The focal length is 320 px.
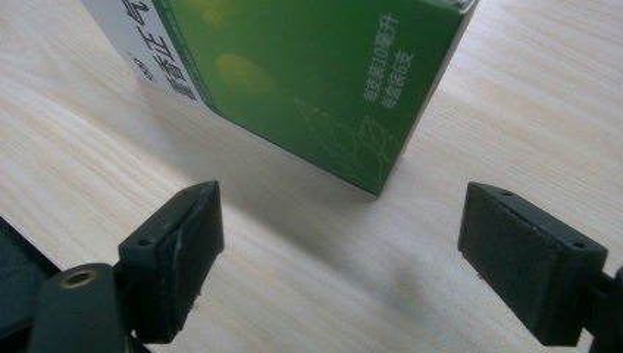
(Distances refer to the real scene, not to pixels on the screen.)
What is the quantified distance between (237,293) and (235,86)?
0.08 meters

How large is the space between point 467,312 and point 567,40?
17.2cm

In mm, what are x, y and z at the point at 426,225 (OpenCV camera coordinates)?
(51, 21, 139)

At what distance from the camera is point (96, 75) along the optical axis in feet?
0.57

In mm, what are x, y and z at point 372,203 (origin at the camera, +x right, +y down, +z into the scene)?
(28, 12, 142)

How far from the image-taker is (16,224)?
0.14 m

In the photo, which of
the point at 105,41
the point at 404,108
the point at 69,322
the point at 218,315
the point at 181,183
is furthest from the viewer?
the point at 105,41

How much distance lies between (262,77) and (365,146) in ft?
0.14

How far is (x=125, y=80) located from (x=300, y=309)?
0.15m

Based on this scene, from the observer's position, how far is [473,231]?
9.2cm

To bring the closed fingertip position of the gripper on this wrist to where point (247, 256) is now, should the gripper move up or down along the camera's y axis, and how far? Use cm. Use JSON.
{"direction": "down", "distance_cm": 2.5}

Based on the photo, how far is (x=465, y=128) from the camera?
6.30 inches

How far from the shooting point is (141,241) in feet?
0.21

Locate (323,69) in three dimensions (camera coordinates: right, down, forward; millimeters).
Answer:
(4, -29, 86)

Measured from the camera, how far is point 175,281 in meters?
0.07

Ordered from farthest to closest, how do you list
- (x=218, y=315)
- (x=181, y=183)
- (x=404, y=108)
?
(x=181, y=183)
(x=218, y=315)
(x=404, y=108)

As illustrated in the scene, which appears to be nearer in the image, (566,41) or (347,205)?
(347,205)

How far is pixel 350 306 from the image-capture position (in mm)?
125

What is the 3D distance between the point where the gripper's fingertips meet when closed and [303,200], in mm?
33

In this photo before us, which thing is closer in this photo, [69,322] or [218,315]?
[69,322]

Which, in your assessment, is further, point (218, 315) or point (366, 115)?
point (218, 315)

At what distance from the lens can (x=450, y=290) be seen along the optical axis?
128 millimetres

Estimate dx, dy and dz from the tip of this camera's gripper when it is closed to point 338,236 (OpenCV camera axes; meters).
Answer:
(0.003, 0.017, 0.024)

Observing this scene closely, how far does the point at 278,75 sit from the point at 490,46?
0.484 ft

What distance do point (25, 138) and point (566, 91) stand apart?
0.919 ft

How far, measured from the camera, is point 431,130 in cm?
15.9

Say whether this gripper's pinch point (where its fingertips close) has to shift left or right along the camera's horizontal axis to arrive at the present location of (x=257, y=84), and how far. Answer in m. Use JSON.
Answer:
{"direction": "left", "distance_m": 0.027}
